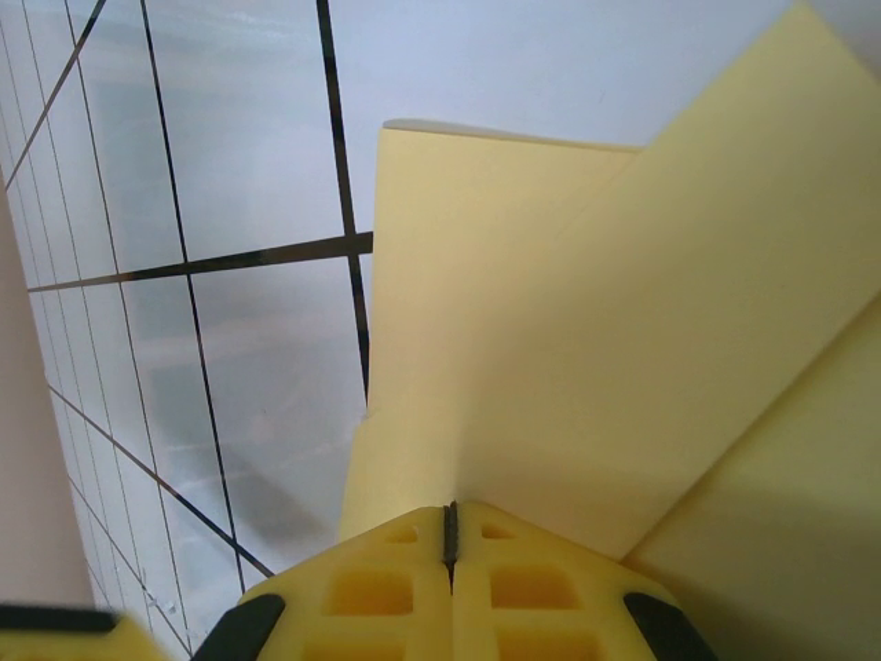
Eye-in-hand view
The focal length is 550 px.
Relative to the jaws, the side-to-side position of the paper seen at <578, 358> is 1.6 cm right.
